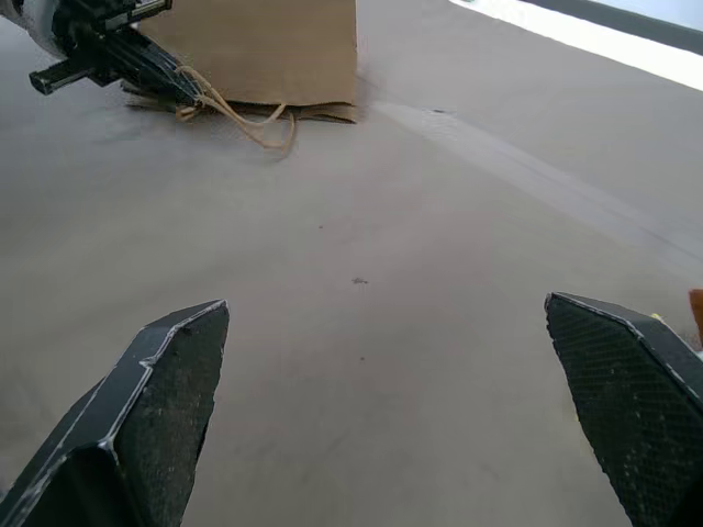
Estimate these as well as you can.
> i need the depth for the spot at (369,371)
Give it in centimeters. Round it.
Approximately 19 centimeters
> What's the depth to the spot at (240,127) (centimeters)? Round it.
Approximately 33 centimeters
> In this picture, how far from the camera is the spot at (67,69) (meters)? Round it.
Approximately 0.29 meters
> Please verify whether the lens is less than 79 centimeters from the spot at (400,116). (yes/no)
Yes
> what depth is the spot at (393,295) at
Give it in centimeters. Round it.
Approximately 22 centimeters
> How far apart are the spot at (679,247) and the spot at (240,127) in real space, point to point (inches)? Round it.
Approximately 12 inches
